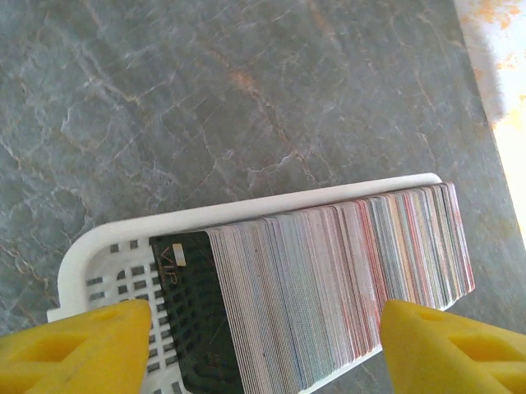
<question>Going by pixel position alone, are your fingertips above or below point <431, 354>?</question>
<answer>Above</answer>
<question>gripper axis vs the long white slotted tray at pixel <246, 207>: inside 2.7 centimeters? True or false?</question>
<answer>True</answer>
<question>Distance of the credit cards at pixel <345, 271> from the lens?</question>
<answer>17.3 centimeters</answer>
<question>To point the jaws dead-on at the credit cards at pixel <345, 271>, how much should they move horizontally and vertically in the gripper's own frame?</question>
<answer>Right by 4.2 centimeters, then down by 4.1 centimeters</answer>
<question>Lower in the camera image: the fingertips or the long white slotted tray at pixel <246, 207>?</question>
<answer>The fingertips</answer>
